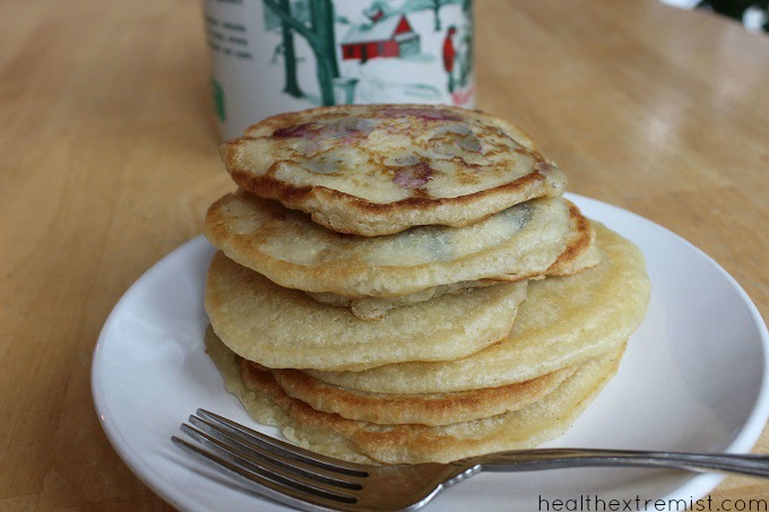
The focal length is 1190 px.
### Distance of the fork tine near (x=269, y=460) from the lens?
around 31.2 centimetres

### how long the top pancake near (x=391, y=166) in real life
around 10.0 centimetres

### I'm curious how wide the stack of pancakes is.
around 12.1 centimetres

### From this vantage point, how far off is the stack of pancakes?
around 31.3 centimetres

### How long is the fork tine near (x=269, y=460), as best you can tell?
around 4.9 centimetres

